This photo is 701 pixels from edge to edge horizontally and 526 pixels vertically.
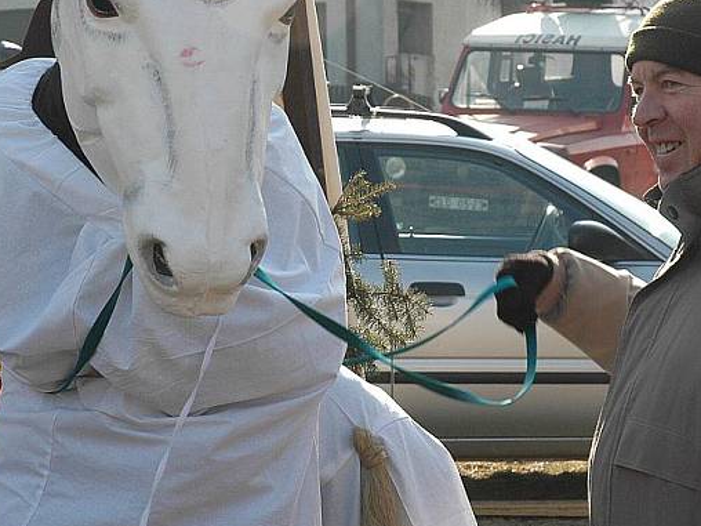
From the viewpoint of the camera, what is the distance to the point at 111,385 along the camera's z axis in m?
2.48

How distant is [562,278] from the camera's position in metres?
3.03

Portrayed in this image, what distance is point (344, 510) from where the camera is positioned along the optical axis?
2862mm

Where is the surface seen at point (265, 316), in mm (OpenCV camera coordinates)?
(-131, 83, 2439)

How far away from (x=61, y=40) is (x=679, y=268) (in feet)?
3.57

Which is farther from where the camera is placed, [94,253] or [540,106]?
[540,106]

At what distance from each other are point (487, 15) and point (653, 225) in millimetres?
24896

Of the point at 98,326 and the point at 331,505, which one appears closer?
the point at 98,326

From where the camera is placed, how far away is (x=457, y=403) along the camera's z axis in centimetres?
733

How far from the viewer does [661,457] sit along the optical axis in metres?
2.52

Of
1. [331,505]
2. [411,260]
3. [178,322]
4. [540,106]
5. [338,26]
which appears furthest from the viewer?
[338,26]

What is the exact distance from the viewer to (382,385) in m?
6.12

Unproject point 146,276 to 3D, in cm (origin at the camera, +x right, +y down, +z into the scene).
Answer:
(-26, 2, 201)

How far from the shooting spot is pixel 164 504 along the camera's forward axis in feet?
8.08

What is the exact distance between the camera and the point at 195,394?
240 cm

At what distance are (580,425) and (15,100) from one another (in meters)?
5.36

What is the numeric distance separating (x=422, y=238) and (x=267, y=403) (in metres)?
5.36

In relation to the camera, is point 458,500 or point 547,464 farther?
point 547,464

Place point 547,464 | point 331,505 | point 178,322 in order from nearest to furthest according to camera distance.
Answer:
point 178,322 → point 331,505 → point 547,464

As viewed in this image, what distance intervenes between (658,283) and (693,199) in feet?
0.58

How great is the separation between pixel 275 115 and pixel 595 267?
0.73m

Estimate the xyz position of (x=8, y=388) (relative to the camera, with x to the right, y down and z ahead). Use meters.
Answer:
(-0.57, 0.21, 2.66)

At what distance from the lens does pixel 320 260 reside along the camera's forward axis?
2641 millimetres
